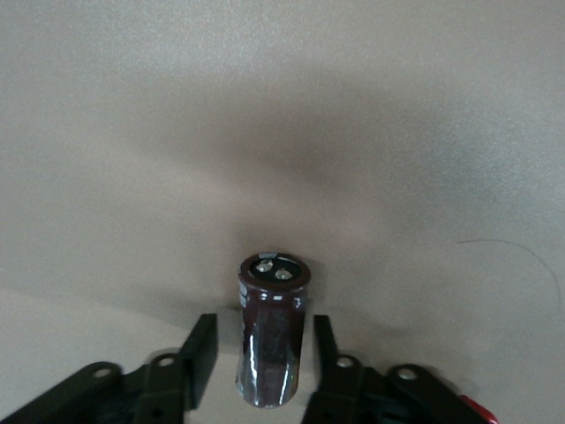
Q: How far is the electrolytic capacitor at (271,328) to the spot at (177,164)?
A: 7.6 centimeters
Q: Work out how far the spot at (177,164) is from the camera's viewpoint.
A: 13.9 centimeters
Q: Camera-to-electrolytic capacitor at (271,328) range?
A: 13.5 centimeters
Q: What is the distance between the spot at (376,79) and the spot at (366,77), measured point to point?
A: 0.4 centimeters
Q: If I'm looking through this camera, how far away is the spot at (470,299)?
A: 16.1 centimeters
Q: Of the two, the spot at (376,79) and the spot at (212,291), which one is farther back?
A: the spot at (212,291)
